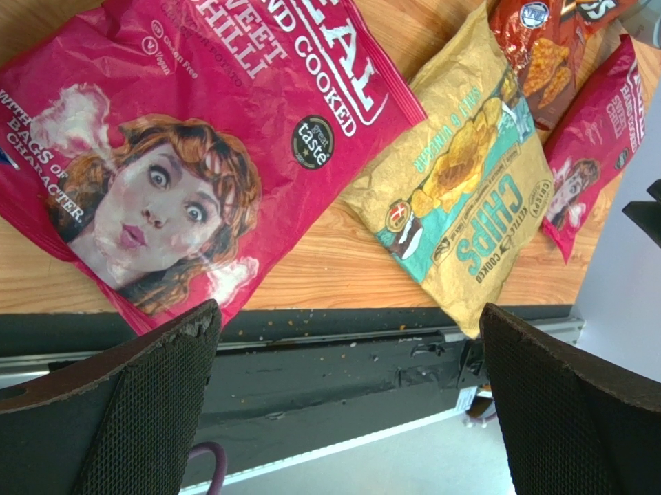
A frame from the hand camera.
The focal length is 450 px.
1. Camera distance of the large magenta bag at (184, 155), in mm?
Its depth is about 244 mm.
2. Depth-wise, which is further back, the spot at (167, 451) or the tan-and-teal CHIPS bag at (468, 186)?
The tan-and-teal CHIPS bag at (468, 186), by depth.
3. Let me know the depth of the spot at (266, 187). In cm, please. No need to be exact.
Depth: 27 cm.
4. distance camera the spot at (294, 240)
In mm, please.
Roughly 300 mm.
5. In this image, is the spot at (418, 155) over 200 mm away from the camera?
Yes.
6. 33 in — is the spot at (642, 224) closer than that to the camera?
Yes.
